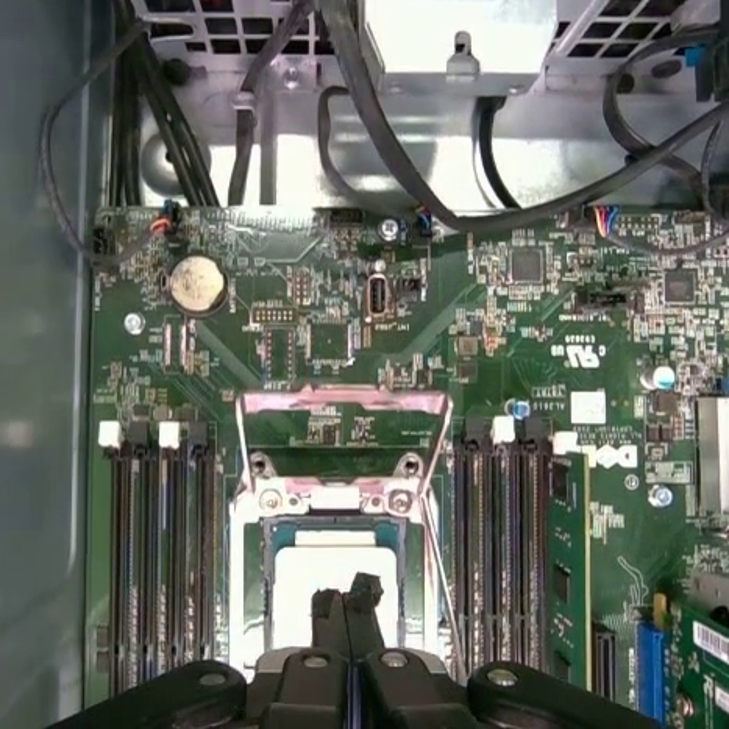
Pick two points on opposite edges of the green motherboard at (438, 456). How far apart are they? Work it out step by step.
Physical span ≈ 22.7 cm
Opposite edges: (90, 455), (696, 458)
Span in the image = √((696 − 90)² + (458 − 455)²) = 606 px
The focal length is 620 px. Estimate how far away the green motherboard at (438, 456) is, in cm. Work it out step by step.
Distance = focal length × physical span ÷ span in the image = 620 × 22.7 ÷ 606 = 23.2 cm
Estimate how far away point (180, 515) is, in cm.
22.6
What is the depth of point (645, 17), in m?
0.218
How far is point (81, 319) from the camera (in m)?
0.227
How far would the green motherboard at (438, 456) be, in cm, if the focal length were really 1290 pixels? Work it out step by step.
Distance = focal length × physical span ÷ span in the image = 1290 × 22.7 ÷ 606 = 48.3 cm
